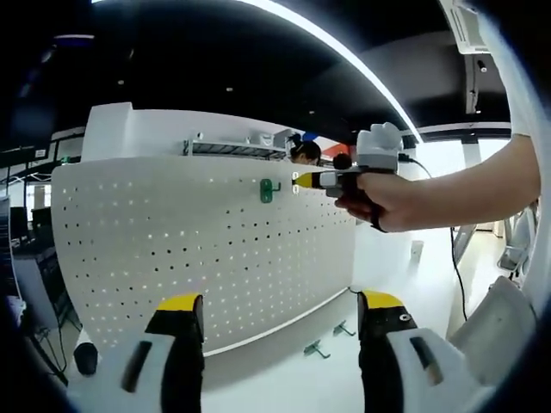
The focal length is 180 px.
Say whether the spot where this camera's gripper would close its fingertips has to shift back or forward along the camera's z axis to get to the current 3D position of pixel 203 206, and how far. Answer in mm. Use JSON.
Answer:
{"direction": "forward", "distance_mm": 139}

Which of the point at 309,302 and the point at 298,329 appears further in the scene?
the point at 309,302

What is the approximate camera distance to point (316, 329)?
35.2 cm

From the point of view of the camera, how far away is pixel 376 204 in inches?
9.86

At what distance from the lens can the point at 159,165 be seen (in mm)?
218

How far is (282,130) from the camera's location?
312.1 centimetres

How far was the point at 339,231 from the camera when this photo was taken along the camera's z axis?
18.78 inches

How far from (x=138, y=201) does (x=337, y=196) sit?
307 millimetres

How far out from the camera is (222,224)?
0.931 feet

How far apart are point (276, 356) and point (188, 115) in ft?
10.097

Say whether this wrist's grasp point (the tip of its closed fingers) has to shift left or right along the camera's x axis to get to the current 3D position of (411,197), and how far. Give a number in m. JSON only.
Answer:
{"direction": "right", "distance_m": 0.164}

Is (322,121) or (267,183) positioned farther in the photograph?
(322,121)

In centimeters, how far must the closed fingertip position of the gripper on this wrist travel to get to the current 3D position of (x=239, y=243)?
19.0

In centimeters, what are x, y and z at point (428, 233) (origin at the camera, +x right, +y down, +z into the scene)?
(117.1, 18.0, 105.7)

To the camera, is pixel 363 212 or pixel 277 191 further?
pixel 277 191

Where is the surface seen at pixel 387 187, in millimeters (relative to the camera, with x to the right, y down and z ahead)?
(140, -30, 202)

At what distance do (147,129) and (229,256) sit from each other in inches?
111.21

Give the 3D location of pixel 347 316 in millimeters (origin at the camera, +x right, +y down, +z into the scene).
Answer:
(176, 269, 384)

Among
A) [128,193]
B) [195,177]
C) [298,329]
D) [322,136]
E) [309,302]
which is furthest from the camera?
[322,136]

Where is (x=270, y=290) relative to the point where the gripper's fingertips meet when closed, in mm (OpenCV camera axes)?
(-13, 112, 221)

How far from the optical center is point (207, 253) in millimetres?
268

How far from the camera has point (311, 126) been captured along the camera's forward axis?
3.575m

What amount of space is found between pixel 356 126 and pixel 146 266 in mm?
4580

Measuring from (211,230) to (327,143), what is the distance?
15.199 ft

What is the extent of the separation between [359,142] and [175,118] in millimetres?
2937

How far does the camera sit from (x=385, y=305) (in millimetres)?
79

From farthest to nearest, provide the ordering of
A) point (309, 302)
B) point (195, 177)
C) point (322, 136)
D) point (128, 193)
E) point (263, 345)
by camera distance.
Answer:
point (322, 136), point (309, 302), point (263, 345), point (195, 177), point (128, 193)
